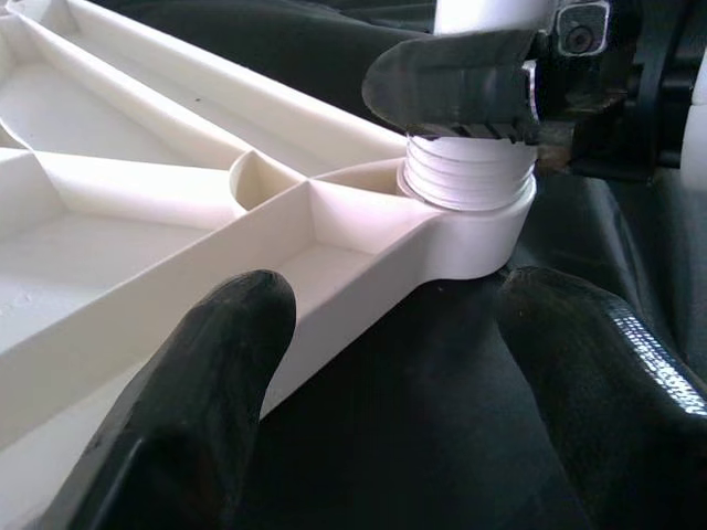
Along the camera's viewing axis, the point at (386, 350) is 153 mm out.
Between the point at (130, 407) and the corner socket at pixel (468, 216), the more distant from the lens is the corner socket at pixel (468, 216).
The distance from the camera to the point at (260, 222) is 131 mm.
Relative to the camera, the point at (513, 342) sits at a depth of 92 mm.
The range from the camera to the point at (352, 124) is 186 mm.
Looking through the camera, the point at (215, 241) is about 121 mm away.
